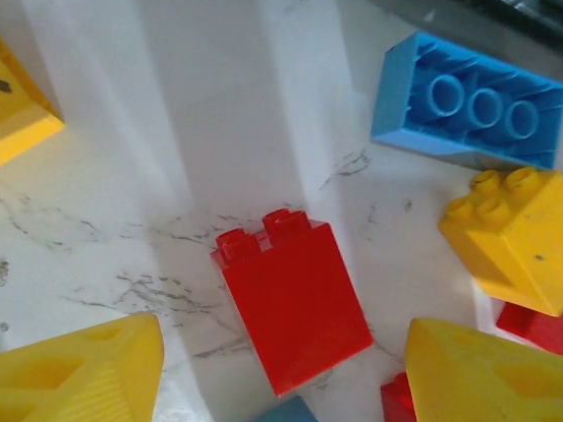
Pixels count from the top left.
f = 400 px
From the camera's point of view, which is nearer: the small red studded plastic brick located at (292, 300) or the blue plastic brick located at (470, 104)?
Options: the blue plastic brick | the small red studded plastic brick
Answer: the small red studded plastic brick
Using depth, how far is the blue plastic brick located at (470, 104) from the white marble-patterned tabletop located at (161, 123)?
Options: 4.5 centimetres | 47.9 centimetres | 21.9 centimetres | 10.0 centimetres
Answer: 10.0 centimetres
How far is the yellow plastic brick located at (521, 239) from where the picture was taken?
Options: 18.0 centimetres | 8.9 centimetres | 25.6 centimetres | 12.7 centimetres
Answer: 12.7 centimetres
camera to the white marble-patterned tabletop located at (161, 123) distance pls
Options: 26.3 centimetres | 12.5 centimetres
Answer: 12.5 centimetres
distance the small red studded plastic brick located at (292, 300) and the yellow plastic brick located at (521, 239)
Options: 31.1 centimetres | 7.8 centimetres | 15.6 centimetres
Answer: 7.8 centimetres
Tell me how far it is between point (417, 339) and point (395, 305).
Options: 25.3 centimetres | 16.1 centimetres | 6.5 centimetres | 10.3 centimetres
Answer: 6.5 centimetres
